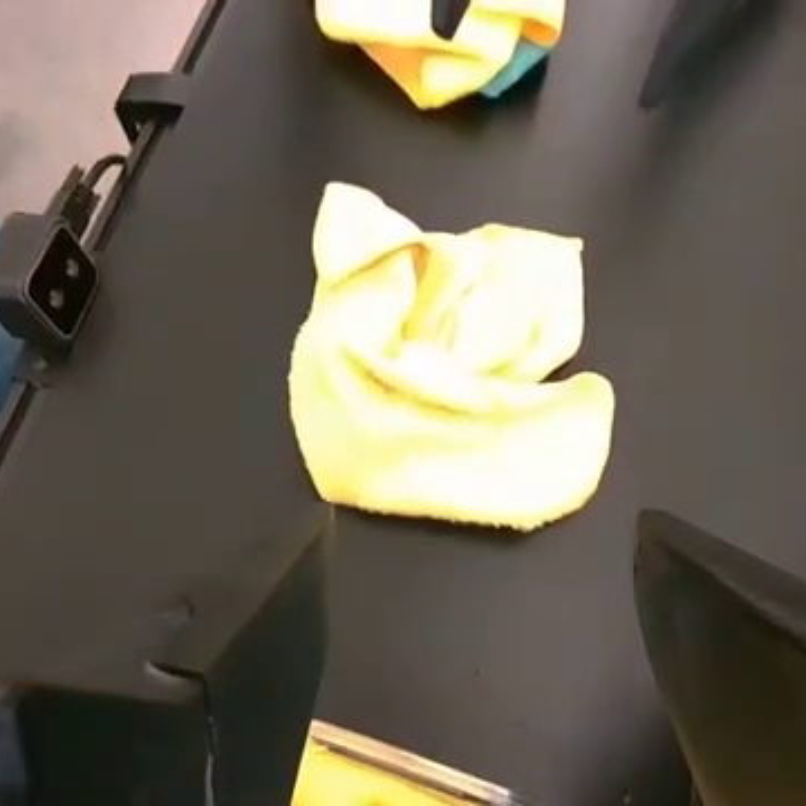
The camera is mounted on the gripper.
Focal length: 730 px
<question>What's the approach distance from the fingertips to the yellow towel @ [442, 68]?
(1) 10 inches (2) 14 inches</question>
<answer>2</answer>
